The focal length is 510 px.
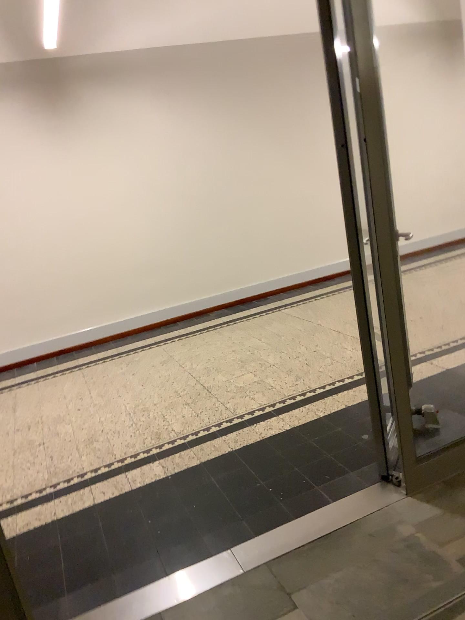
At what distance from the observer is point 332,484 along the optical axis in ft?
8.13

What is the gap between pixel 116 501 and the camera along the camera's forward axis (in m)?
2.71

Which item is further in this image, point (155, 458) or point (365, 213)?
point (155, 458)

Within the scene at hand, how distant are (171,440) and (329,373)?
4.21 ft

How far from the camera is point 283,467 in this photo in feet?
8.85

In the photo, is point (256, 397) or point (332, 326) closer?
point (256, 397)

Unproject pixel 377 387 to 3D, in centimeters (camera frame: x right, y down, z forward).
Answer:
(70, 40, 245)

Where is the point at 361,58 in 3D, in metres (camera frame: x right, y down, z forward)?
(0.48, -0.90, 1.90)

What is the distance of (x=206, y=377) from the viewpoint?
13.7 feet

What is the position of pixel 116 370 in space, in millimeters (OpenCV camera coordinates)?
(-1078, 631, 4820)

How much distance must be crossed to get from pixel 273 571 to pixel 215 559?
0.27 metres

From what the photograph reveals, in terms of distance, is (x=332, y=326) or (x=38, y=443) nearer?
(x=38, y=443)

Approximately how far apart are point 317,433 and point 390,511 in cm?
80

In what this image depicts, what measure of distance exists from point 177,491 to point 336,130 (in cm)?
192

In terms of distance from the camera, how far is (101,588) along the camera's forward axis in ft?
6.92

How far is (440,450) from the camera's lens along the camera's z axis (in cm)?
253

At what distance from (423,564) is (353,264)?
119 cm

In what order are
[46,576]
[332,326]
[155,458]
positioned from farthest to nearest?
[332,326] > [155,458] > [46,576]

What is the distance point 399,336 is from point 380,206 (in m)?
0.59

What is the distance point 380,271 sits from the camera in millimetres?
2092

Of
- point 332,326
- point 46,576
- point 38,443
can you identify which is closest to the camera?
point 46,576

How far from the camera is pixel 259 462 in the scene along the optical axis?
9.17 feet

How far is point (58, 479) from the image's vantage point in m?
3.06
